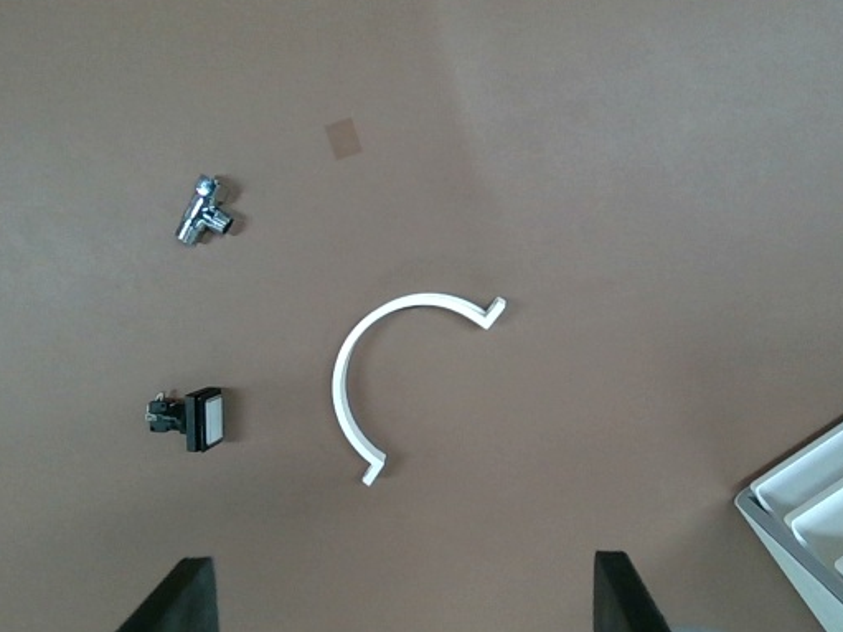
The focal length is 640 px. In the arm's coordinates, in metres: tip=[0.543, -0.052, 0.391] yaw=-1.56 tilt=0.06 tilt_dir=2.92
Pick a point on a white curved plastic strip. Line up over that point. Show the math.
White curved plastic strip: at (482, 317)
Spot straight below the gripper: (444, 329)
Gap right in the image ≈ 0.033 m
Gap up in the image ≈ 0.012 m
Image right, in the arm's axes = (cos(yaw), sin(yaw)) = (cos(-1.56), sin(-1.56)) = (0.011, -1.000)
Image up, in the arm's axes = (-sin(yaw), cos(yaw)) = (1.000, 0.011)
Move = gap right × image right + gap up × image up = 0.033 × (0.011, -1.000) + 0.012 × (1.000, 0.011) = (0.012, -0.033) m
Target = tip + move = (0.543, -0.052) + (0.012, -0.033) = (0.555, -0.085) m
Length of the move = √(0.012² + (-0.033)²) = 0.035 m
Lined up already (within 0.02 m)? 0.035 ≥ 0.02, so no
